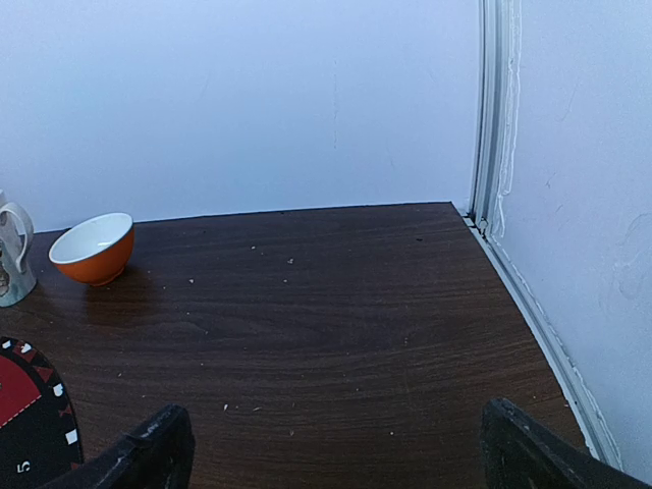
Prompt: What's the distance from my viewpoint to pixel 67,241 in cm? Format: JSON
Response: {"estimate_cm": 35.5}

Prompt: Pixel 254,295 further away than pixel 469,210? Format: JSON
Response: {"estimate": false}

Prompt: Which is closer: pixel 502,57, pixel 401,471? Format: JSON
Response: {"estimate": "pixel 401,471"}

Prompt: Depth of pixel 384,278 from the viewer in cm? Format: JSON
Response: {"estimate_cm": 34.2}

